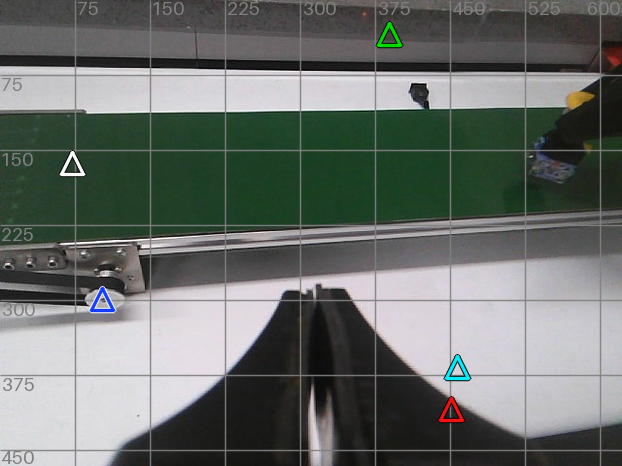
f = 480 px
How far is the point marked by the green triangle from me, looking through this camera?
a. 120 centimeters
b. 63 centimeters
b. 63 centimeters
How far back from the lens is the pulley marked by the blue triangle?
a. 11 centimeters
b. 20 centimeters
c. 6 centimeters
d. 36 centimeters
d. 36 centimeters
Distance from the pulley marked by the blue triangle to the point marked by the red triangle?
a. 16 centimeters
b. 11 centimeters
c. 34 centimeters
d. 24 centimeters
c. 34 centimeters
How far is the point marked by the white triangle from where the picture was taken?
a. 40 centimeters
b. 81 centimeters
a. 40 centimeters
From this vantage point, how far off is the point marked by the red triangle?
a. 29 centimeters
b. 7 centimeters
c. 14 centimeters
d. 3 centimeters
b. 7 centimeters
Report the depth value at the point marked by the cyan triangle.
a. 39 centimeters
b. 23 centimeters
a. 39 centimeters
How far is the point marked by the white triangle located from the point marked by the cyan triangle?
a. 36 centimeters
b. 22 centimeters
a. 36 centimeters
